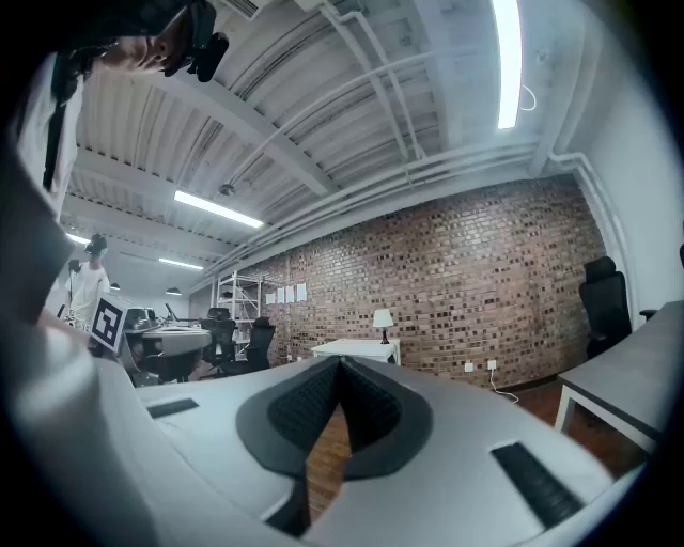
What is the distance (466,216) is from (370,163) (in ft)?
4.36

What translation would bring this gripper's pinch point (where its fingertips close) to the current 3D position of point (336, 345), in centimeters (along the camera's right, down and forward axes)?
(-5.9, 77.1, 155.7)

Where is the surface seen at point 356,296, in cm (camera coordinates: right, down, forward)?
(18.2, 33.6, 203.9)

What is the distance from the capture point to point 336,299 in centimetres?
217.6

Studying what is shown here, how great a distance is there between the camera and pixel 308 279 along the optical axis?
8.206 feet

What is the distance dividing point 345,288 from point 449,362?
58.87 inches

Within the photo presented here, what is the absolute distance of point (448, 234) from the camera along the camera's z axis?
159.7 cm

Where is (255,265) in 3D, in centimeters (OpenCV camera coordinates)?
(-195.2, -10.8, 339.9)

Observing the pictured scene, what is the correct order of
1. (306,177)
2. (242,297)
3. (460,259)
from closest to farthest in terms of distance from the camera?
(460,259)
(306,177)
(242,297)

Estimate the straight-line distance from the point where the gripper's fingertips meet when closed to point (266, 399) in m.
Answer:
0.06

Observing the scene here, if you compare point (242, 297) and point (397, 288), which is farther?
point (242, 297)

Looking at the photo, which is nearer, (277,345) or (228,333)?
(228,333)

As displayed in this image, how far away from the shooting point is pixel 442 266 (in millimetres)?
1578

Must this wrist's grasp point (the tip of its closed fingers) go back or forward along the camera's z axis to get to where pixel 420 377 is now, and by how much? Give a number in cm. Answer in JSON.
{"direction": "back", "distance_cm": 3.2}

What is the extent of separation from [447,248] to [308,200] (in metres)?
2.08

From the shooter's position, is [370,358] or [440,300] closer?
[370,358]

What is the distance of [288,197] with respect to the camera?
2276mm

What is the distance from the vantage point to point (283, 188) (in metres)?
2.11

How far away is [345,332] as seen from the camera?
201.5cm

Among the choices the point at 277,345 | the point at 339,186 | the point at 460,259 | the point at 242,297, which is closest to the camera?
the point at 460,259

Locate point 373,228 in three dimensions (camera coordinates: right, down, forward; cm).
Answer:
(41.8, -56.3, 209.0)

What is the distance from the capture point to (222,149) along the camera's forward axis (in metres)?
1.29

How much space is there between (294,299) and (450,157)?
9.244 feet

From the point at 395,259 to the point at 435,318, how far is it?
2.649 feet

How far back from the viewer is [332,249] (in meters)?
2.36

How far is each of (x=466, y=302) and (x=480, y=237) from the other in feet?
2.36

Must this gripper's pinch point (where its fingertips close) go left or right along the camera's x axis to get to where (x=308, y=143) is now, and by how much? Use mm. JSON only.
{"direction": "left", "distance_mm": 362}
